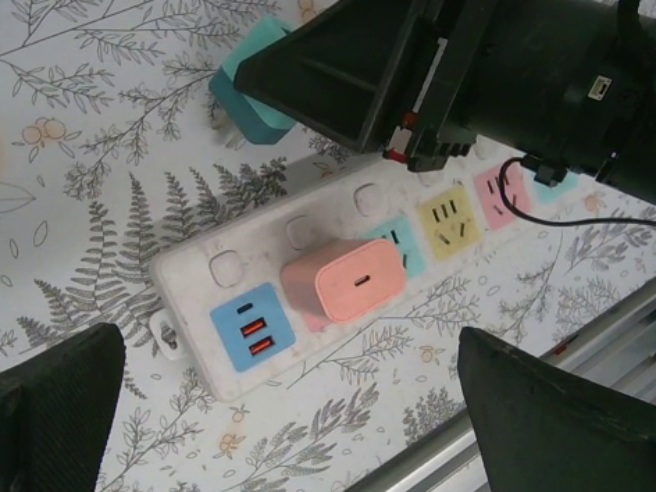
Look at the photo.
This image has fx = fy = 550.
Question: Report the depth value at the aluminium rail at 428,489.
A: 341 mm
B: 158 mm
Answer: A

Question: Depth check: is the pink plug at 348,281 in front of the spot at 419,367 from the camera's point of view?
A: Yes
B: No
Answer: A

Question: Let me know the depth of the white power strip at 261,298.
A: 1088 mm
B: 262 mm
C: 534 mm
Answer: B

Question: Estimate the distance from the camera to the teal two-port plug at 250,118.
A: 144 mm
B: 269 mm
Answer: B

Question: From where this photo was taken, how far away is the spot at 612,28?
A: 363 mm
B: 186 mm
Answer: B

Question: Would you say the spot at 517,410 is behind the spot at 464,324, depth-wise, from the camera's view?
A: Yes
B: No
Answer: B

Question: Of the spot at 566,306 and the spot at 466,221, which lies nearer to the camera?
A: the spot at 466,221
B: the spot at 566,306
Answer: A

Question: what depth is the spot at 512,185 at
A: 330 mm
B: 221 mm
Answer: A

